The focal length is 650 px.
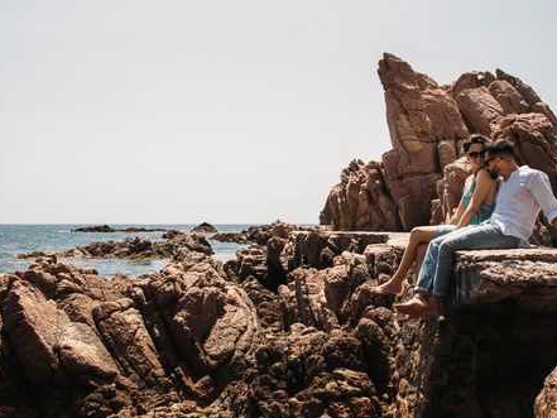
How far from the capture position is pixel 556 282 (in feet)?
25.1

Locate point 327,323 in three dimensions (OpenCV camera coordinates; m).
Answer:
(1.21, 2.81, 15.89)

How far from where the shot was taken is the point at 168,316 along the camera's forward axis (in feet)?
48.0

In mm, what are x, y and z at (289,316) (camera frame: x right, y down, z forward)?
(333, 3102, 18808)

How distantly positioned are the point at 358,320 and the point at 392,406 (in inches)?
150

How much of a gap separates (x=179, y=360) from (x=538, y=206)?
26.8 ft

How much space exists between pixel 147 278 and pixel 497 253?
10.2m

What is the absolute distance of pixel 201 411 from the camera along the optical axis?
12.4m

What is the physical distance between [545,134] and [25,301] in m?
27.5

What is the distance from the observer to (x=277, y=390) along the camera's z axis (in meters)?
11.9

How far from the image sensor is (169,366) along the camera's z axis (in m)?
13.7

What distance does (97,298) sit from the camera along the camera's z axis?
50.4 ft

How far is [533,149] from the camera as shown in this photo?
104ft

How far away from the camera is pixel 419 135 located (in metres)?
39.9

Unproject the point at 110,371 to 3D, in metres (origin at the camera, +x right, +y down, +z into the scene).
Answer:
(-3.22, 3.13, 12.63)

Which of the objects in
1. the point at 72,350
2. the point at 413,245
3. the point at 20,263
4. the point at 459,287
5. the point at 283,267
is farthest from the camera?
the point at 20,263

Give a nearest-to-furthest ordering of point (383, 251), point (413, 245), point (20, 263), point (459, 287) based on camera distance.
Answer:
point (459, 287) → point (413, 245) → point (383, 251) → point (20, 263)

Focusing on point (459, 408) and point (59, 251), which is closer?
point (459, 408)

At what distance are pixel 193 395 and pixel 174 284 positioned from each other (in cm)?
302

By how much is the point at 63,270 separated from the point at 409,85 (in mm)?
30098

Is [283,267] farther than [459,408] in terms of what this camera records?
Yes

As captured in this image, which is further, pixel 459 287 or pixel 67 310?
pixel 67 310

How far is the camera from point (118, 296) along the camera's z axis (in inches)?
620
